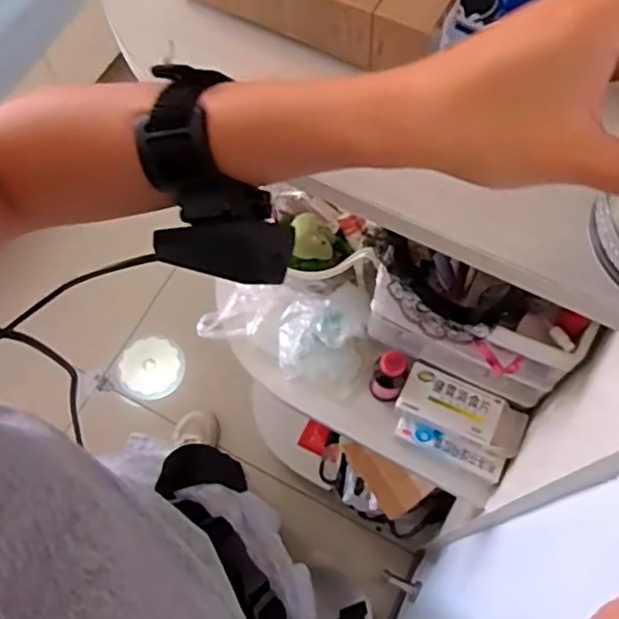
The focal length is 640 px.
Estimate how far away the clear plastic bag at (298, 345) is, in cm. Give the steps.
Edge pixels: (216, 290), (365, 348)
Actual size ~ 20.8 cm
Apparent size = sqrt((365 - 216)**2 + (348 - 290)**2) = 160 px
Distance from the camera = focal length * actual size / apparent size = 640 * 20.8 / 160 = 83.2 cm
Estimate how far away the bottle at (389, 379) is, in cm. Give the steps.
Edge pixels: (398, 351), (379, 400)
Actual size ~ 6.5 cm
Apparent size = sqrt((398 - 379)**2 + (400 - 351)**2) = 53 px
Distance from the camera = focal length * actual size / apparent size = 640 * 6.5 / 53 = 78.5 cm
